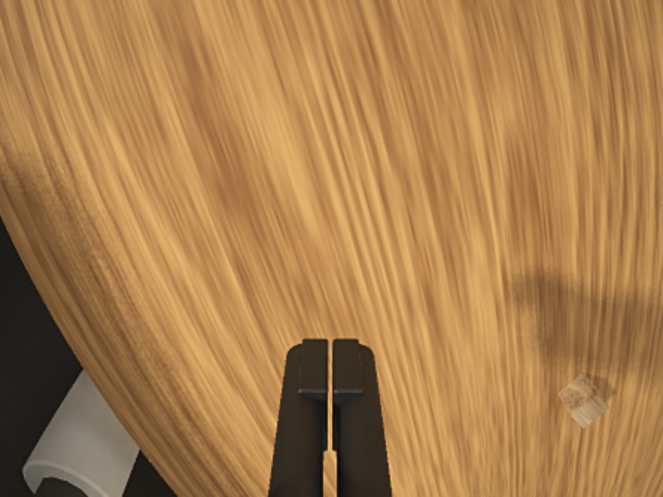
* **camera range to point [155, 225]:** 23 centimetres.
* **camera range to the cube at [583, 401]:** 26 centimetres.
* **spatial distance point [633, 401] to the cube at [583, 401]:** 8 centimetres.
